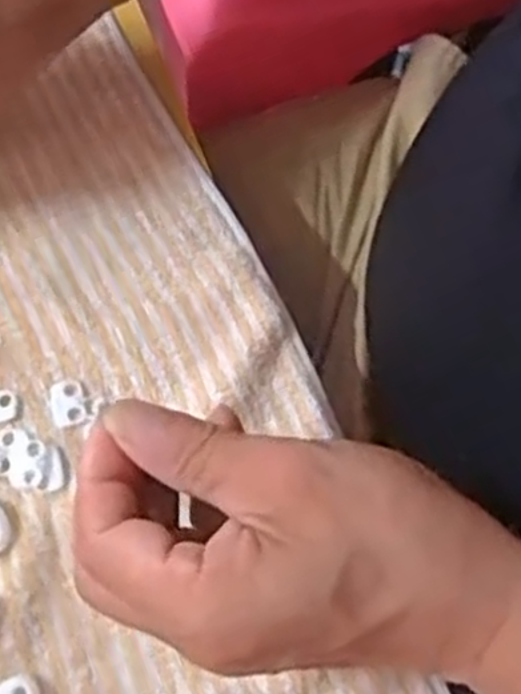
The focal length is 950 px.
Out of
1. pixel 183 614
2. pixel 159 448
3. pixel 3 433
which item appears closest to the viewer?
pixel 183 614

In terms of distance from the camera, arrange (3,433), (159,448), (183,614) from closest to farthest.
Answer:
(183,614), (159,448), (3,433)

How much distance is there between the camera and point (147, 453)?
0.947 feet

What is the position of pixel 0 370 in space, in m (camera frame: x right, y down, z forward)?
(-0.103, 0.009, 0.378)

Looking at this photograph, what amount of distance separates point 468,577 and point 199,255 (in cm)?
18.2

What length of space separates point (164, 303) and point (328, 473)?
139 millimetres

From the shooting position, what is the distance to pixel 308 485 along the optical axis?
0.268 m

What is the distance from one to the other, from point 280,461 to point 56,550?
0.402 ft

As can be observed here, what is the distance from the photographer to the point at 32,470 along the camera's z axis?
36.0 centimetres

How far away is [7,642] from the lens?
0.343m

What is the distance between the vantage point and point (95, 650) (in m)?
0.344

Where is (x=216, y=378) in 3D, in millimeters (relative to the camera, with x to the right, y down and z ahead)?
(-17, 12, 372)

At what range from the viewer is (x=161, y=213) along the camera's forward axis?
396 millimetres

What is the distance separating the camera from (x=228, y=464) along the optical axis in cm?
27.8

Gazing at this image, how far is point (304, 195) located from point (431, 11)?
113mm

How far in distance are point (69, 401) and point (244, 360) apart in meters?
0.070

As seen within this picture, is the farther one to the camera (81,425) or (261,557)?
(81,425)

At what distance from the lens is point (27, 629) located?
345 mm

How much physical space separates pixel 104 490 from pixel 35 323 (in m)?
0.124

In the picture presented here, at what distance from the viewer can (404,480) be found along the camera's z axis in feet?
0.897

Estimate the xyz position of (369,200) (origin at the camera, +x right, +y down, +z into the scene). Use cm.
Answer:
(5.3, -7.1, 45.1)

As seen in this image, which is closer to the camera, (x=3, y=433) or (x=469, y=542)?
(x=469, y=542)

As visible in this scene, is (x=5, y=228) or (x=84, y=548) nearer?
(x=84, y=548)
